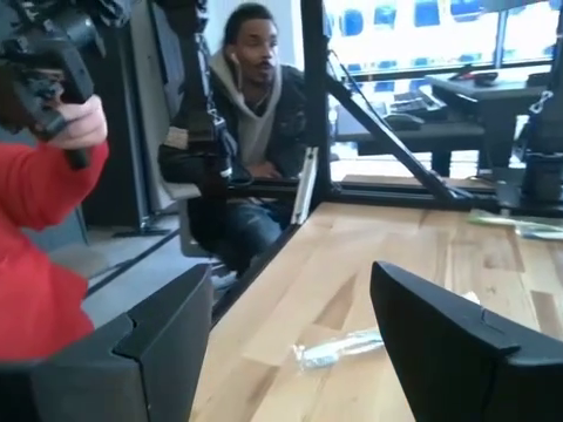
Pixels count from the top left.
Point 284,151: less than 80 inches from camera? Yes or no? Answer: yes
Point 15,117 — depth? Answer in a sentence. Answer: The z-distance from the camera to point 15,117 is 317 millimeters.
